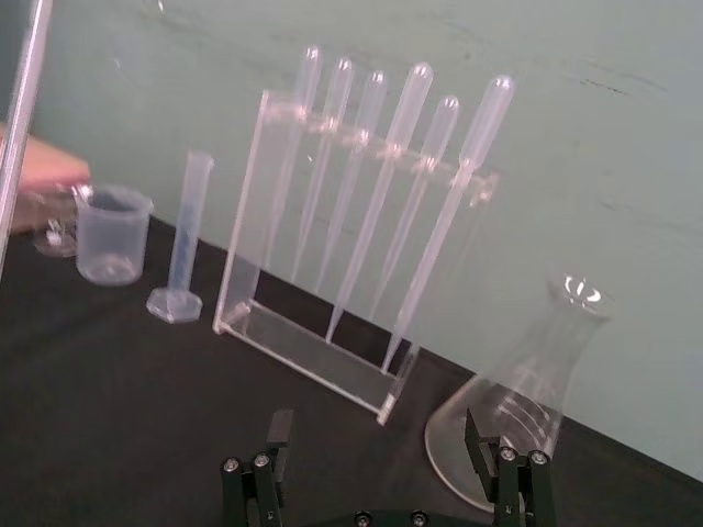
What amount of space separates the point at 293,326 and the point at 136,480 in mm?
174

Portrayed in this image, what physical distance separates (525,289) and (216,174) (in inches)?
21.43

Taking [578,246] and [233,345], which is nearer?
[233,345]

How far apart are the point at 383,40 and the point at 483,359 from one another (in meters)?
0.49

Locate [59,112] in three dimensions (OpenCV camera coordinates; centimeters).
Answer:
(-58.7, -31.4, 85.0)

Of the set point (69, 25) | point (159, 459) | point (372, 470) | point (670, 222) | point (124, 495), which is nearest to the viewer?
point (124, 495)

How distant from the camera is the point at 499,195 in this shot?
591 millimetres

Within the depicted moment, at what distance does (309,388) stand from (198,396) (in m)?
0.08

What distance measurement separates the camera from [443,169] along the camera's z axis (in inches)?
10.53

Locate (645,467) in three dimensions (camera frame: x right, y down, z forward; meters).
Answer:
(0.247, 0.168, 0.365)

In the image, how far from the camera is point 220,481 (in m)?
0.24

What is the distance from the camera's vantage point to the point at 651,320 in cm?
56.6

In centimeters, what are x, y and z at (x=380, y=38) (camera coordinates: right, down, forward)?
(3.4, -31.8, 59.0)

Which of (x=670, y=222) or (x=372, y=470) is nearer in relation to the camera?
(x=372, y=470)

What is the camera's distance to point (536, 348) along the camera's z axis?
0.850 feet

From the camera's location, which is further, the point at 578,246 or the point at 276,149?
the point at 578,246

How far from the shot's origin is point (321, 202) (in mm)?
698

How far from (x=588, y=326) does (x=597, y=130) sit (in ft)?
1.28

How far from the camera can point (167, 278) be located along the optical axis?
1.297 feet

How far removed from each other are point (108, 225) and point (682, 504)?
0.50 metres

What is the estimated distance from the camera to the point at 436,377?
15.33 inches

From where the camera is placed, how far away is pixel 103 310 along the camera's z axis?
0.33 meters

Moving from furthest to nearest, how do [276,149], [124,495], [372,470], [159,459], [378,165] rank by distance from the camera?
[378,165], [276,149], [372,470], [159,459], [124,495]
